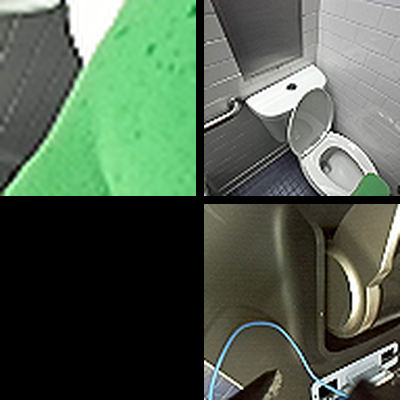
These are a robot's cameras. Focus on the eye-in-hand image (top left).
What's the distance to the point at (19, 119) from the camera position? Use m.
~1.027 m.

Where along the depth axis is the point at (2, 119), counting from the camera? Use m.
~0.998 m.

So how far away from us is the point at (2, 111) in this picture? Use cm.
~98.1 cm.

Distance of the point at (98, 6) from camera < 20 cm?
No.

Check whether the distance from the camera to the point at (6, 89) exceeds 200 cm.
No.

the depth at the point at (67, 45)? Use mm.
~935 mm.

